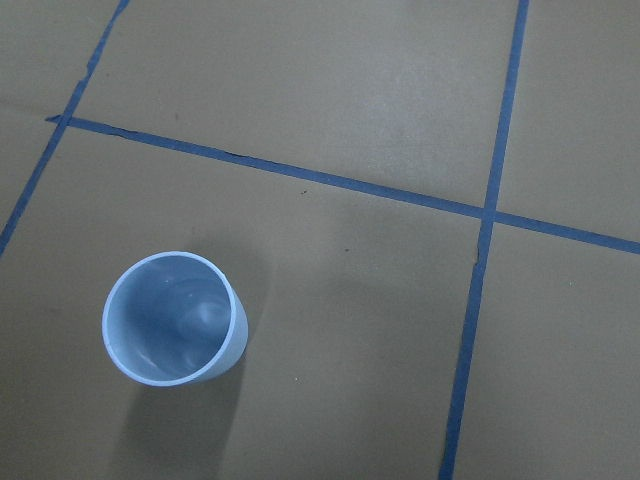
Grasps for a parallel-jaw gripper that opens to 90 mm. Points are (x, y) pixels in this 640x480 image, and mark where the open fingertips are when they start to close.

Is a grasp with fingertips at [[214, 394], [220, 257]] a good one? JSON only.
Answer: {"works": true}

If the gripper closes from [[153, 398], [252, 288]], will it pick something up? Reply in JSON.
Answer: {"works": true}

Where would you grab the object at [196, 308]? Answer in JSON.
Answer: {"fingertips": [[184, 390], [236, 283]]}

